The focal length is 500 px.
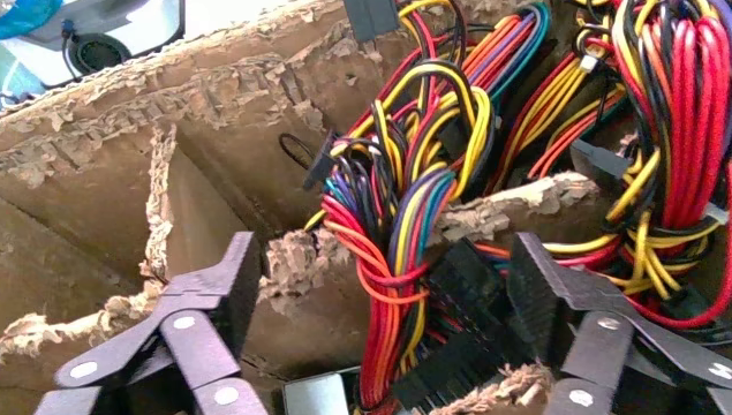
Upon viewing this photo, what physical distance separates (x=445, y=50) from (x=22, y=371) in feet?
0.661

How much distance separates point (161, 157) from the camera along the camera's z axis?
0.650 ft

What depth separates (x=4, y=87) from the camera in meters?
1.897

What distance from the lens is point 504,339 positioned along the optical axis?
16.1 centimetres

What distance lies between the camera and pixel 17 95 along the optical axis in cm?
183.1

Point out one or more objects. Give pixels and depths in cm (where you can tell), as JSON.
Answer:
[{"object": "torn dividers", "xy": [341, 257]}, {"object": "cardboard box", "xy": [32, 189], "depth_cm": 22.6}]

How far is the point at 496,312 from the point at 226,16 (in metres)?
0.654

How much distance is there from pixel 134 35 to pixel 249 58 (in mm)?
1706

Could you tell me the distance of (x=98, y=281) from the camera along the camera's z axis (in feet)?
0.898

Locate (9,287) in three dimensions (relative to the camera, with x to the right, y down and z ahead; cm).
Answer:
(-16.0, 3.6, 21.7)

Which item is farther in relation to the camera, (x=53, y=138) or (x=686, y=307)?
(x=53, y=138)

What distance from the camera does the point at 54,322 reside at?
0.237m

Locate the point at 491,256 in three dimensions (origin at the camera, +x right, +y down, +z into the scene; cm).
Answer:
(4.0, 1.6, 16.3)

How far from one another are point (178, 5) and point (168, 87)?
178.5 cm

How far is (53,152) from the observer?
0.215 metres

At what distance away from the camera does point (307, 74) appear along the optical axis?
0.688 ft

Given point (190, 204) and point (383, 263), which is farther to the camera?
point (190, 204)
